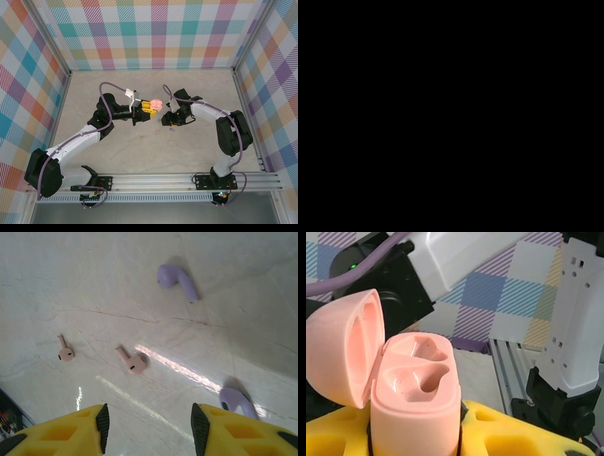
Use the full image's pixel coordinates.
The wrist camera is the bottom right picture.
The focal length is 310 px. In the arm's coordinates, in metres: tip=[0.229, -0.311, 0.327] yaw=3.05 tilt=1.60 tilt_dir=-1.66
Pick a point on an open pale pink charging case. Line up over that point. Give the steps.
Open pale pink charging case: at (414, 424)
Going straight down, the gripper lands at: (416, 419)
Error right in the image ≈ -0.004 m
Error up in the image ≈ -0.024 m
Image right, in the arm's axes = (cos(yaw), sin(yaw)) = (cos(3.05), sin(3.05)) = (-0.996, 0.091)
Image up, in the arm's axes = (-sin(yaw), cos(yaw)) = (-0.091, -0.996)
Move = error right × image right + error up × image up = -0.004 × (-0.996, 0.091) + (-0.024) × (-0.091, -0.996) = (0.006, 0.024) m
New position = tip + move = (0.229, -0.311) + (0.006, 0.024) = (0.235, -0.287) m
Length of the move = √(0.006² + 0.024²) = 0.025 m
Lined up before moving (within 0.02 m)? 0.025 ≥ 0.02, so no
